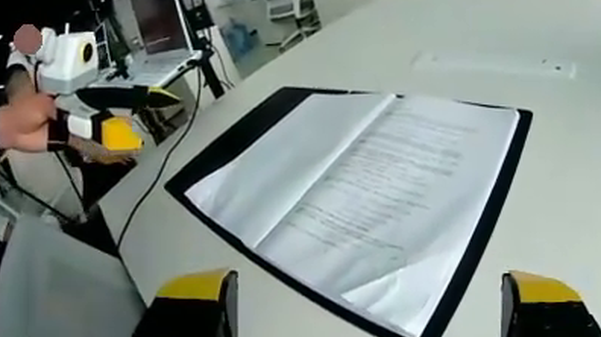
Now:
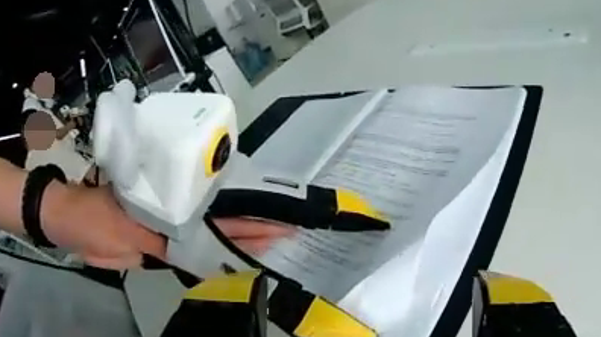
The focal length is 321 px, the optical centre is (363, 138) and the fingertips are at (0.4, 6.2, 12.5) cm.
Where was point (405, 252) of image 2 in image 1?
[420, 234]
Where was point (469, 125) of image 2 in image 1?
[470, 135]
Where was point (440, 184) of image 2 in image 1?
[446, 181]
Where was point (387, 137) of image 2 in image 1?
[397, 137]
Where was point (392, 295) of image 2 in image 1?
[404, 274]
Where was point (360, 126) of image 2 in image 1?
[372, 125]
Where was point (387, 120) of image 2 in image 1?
[397, 123]
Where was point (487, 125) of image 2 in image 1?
[486, 138]
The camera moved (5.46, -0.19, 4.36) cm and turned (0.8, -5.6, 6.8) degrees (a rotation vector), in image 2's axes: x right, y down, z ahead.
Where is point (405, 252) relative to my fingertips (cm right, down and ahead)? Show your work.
Match in image 1: (420, 234)
Lens distortion: small
With the camera's turn undone = (420, 234) rotated by (-0.8, 5.6, -6.8) degrees = (465, 232)
Disparity in x = 465 − 405 = 60 px
Pixels from centre = 465 − 363 = 102 px
Depth = (focal length × move right − pixels from centre × move ahead) ÷ disparity = (321 × 5.46 − 102 × 4.36) ÷ 60 = (1752.66 − 444.72) ÷ 60 = 1307.94 ÷ 60 = 21.8 cm
Right of the camera ≈ 3.0 cm
Down from the camera ≈ 8.1 cm
Offset = (right, down, depth) − fingertips = (3.0, 8.1, 21.8) − (0.4, 6.2, 12.5) = (2.6, 1.9, 9.3) cm
Would the fingertips close on that exact spot? no
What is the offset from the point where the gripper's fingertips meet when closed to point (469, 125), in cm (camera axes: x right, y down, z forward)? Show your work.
Match in image 1: (470, 135)
Lens distortion: small
With the camera's turn undone = (470, 135) rotated by (-0.8, 5.6, -6.8) degrees = (505, 124)
Disparity in x = 505 − 469 = 36 px
Pixels from centre = 505 − 363 = 142 px
Depth = (focal length × move right − pixels from centre × move ahead) ÷ disparity = (321 × 5.46 − 142 × 4.36) ÷ 36 = (1752.66 − 619.12) ÷ 36 = 1133.54 ÷ 36 = 31.5 cm
Right of the camera ≈ 10.8 cm
Down from the camera ≈ -1.4 cm
Offset = (right, down, depth) − fingertips = (10.8, -1.4, 31.5) − (0.4, 6.2, 12.5) = (10.4, -7.6, 19.0) cm
Would the fingertips close on that exact spot? no
